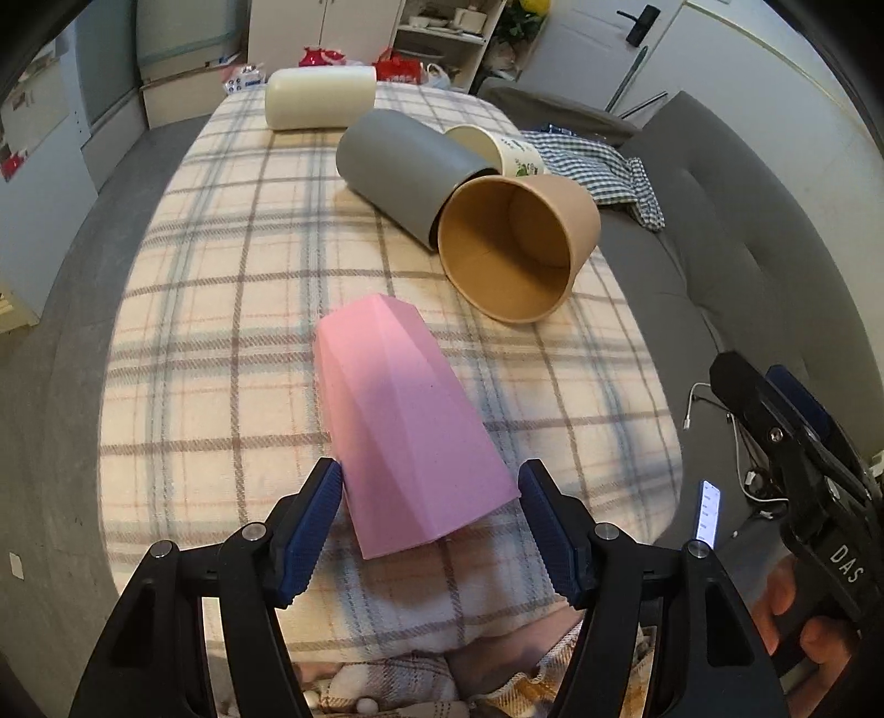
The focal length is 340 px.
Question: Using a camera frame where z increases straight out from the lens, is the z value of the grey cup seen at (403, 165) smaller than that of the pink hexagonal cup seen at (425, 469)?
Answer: No.

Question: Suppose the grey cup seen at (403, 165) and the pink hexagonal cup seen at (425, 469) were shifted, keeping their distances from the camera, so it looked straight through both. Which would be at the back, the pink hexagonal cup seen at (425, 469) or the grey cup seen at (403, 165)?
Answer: The grey cup.

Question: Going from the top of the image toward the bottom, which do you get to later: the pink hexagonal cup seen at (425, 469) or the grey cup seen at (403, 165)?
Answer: The pink hexagonal cup.

